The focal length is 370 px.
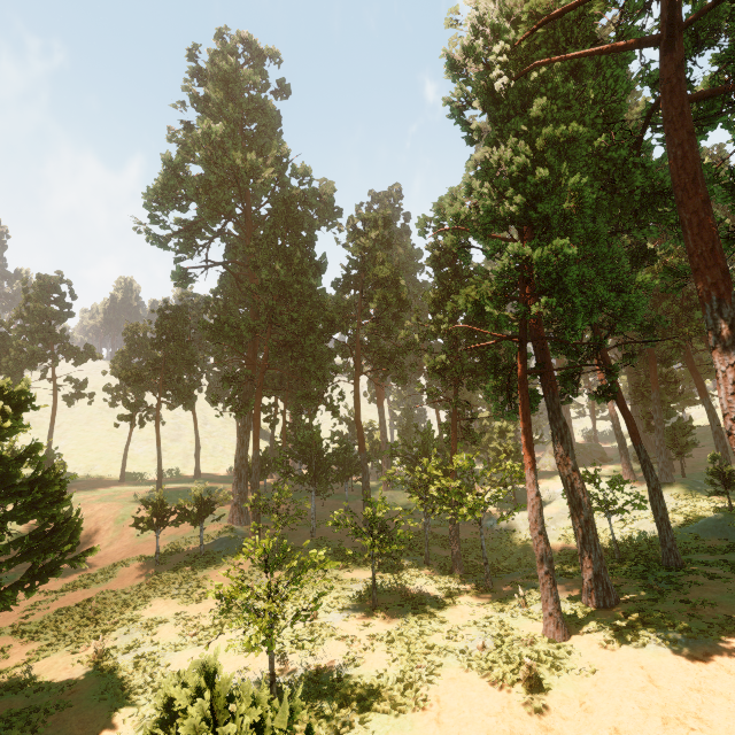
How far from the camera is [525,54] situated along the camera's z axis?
1778 cm

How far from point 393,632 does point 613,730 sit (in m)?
8.43

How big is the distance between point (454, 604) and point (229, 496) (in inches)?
712

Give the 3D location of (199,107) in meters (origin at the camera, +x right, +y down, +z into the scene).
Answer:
(-17.90, -27.67, 39.09)

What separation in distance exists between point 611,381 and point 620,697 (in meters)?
14.6

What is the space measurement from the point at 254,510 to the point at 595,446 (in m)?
51.0

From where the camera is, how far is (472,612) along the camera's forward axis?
17250mm

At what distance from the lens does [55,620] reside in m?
20.4

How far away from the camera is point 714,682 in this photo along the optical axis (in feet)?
34.0

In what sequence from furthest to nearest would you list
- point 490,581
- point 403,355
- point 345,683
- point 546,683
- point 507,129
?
point 403,355 > point 490,581 > point 507,129 > point 345,683 > point 546,683

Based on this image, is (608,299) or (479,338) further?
(479,338)

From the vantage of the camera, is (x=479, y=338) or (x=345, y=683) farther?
(x=479, y=338)

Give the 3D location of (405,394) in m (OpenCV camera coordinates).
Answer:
(7.90, 5.54, 75.44)

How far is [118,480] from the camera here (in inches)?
2121

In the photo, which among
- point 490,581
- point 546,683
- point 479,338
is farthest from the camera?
point 479,338

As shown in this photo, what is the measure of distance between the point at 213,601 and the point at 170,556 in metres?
10.6

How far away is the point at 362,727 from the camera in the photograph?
10828 mm

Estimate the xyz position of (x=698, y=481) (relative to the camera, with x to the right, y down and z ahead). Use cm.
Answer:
(2844, 981, 3155)

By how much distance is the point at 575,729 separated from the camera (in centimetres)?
1009

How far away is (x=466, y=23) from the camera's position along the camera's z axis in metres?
18.8

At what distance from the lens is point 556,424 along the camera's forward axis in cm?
1722

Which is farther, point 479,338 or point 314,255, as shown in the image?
point 314,255

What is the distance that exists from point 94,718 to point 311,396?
71.0ft
